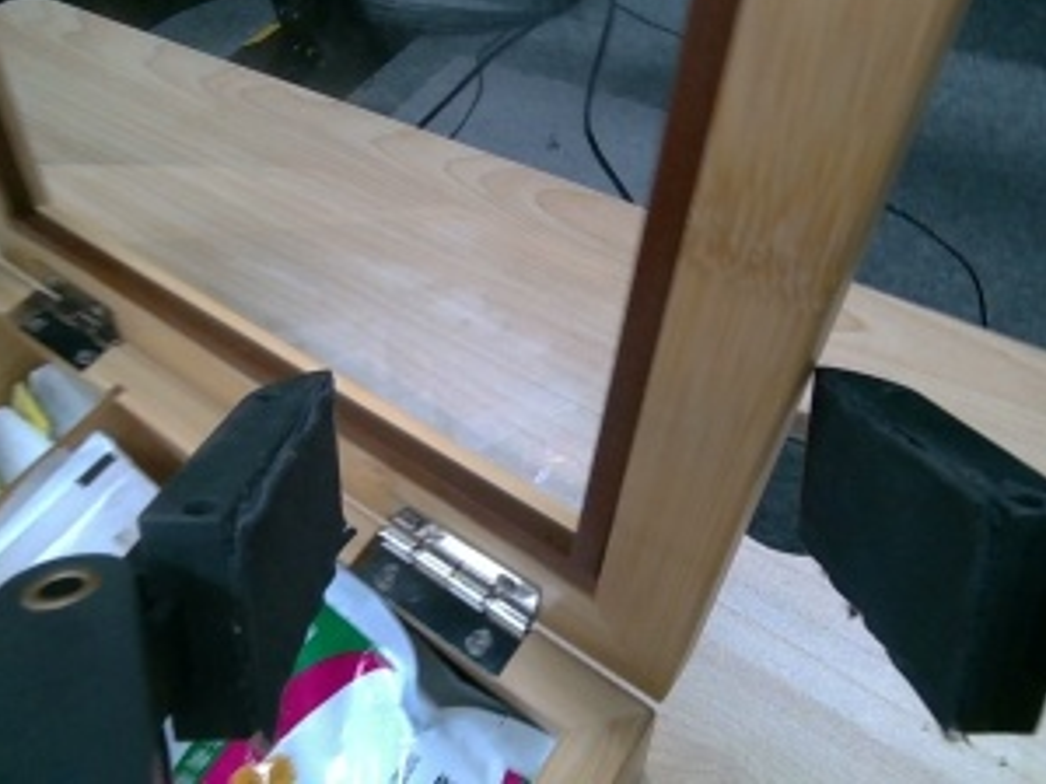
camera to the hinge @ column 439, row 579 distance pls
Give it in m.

~0.157 meters

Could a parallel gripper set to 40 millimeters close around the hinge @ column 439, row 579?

yes

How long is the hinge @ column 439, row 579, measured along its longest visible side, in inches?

~1.5 inches

